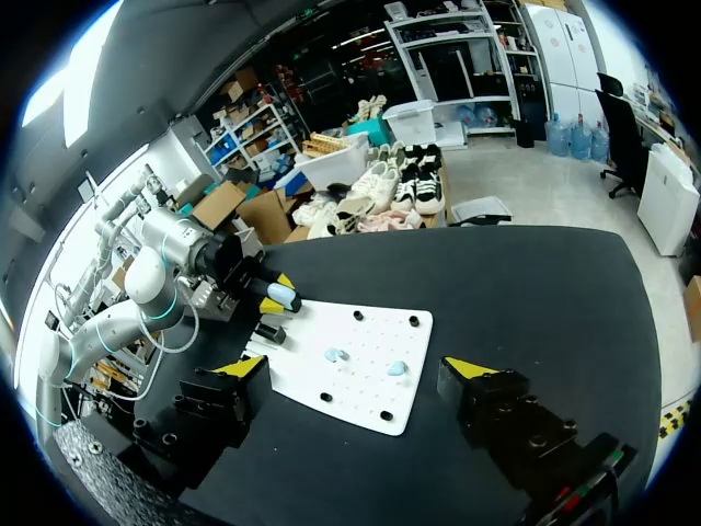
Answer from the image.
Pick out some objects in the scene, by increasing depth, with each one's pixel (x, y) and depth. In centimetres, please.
light blue plastic piece: [398, 368]; 22.1 cm
white perforated board: [362, 366]; 27.0 cm
black and white sneaker: [429, 198]; 78.2 cm
white sneaker: [349, 212]; 82.6 cm
black and white sneaker: [405, 194]; 84.7 cm
white sneaker: [382, 192]; 91.8 cm
white plastic bin: [410, 123]; 109.3 cm
white plastic bin: [345, 166]; 113.7 cm
cardboard box: [215, 208]; 125.9 cm
cardboard box: [264, 213]; 159.7 cm
cardboard box: [257, 126]; 293.2 cm
cardboard box: [259, 146]; 327.6 cm

